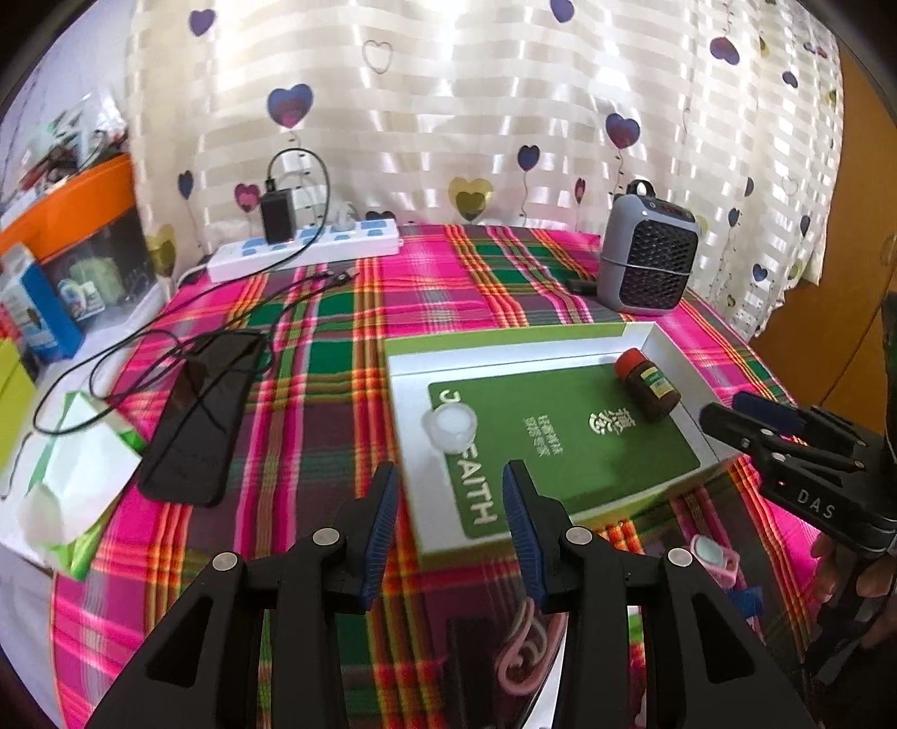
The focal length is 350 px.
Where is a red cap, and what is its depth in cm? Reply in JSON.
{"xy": [632, 361], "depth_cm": 24.1}
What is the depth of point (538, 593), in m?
0.066
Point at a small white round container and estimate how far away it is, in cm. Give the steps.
Pixel: (450, 429)
Edge pixels: (440, 404), (465, 450)
Apparent span = √((465 - 440)² + (450 - 404)²) = 52 px
Actual span ≈ 3.1 cm
Depth = focal length × actual span / apparent span = 350 × 3.1 / 52 = 20.9 cm
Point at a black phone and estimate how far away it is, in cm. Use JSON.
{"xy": [199, 418], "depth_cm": 20.1}
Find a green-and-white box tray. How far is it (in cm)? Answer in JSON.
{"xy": [522, 347], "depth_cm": 25.9}
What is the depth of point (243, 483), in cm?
18.1
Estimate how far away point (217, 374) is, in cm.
23.1
